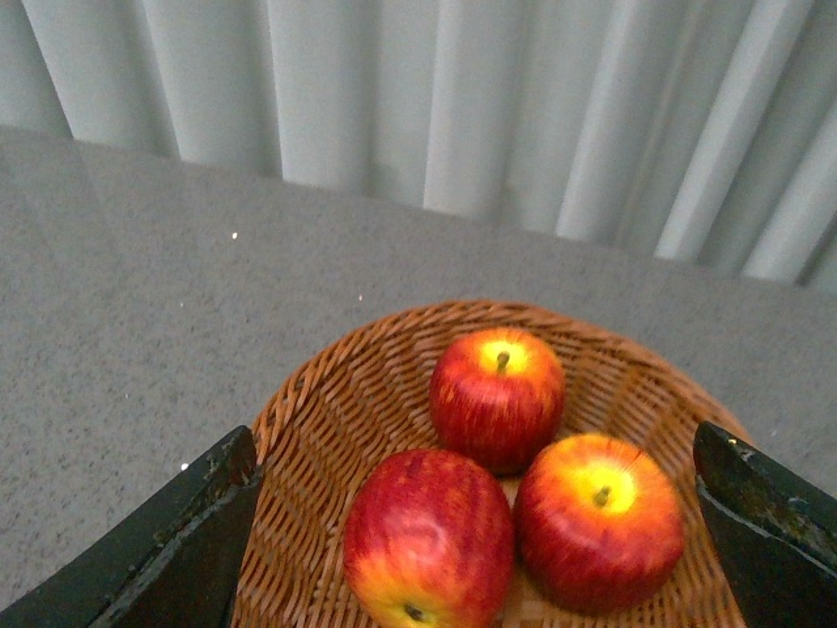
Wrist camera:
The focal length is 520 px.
* **the red apple at (428,542) distance along gripper axis:** 0.04 meters
* **lateral and vertical TCP move to the red apple at (428,542):** left: 0.01 meters, down: 0.09 meters
* **sideways move to the wicker basket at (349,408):** left: 0.05 meters
* **remaining gripper advance to the wicker basket:** 0.15 meters
